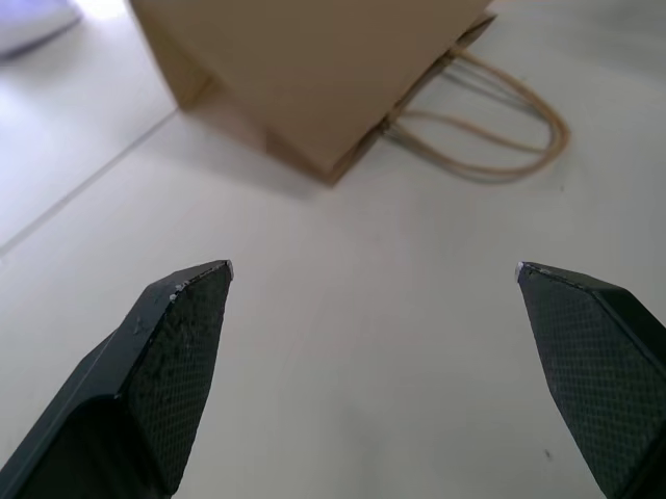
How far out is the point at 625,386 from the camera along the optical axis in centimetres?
6.5

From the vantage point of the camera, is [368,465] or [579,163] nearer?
[368,465]

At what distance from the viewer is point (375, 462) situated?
12.1 centimetres

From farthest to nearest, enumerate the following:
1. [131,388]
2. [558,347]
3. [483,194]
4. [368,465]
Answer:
[483,194], [368,465], [558,347], [131,388]

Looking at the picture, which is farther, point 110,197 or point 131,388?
point 110,197

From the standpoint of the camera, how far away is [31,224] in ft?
0.897

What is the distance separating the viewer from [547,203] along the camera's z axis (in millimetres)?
207

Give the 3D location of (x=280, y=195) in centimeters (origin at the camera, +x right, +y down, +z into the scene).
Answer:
(-3.2, -3.4, 24.3)

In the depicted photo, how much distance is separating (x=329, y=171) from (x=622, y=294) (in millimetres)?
192

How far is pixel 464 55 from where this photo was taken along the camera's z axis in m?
0.281

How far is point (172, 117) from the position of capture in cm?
30.7

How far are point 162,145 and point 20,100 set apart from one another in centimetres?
18.6

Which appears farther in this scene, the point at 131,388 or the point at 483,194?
the point at 483,194

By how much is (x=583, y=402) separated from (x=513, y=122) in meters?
0.206

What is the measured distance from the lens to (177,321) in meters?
0.070

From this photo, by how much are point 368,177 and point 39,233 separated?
0.220m

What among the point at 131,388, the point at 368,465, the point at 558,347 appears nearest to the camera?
the point at 131,388

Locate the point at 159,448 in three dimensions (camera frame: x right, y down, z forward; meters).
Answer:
(-0.027, 0.031, 0.063)

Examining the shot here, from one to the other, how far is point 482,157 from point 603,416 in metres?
0.185

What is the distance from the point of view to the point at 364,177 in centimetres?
23.9

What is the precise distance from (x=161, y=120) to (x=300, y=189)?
0.472 ft

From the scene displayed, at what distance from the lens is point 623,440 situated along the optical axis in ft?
0.212

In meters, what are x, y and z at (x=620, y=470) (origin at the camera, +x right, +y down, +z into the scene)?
(0.046, 0.035, 0.065)
